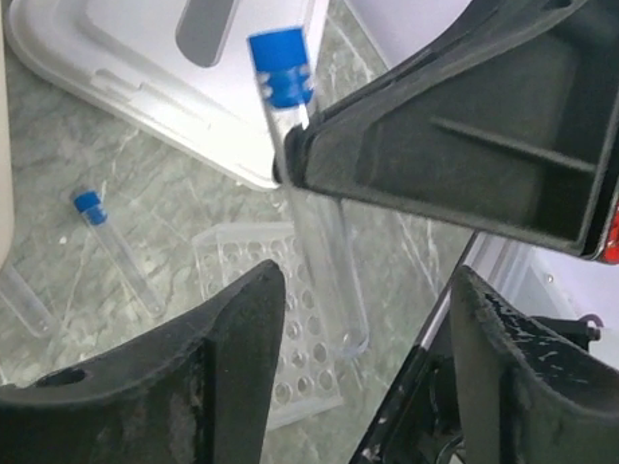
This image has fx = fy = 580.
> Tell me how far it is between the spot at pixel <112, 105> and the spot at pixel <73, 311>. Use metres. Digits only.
0.131
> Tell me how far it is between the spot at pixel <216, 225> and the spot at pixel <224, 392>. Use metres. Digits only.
0.329
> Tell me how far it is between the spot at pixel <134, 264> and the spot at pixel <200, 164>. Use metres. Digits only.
0.091
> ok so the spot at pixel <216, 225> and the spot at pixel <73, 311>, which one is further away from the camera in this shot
spot at pixel <216, 225>
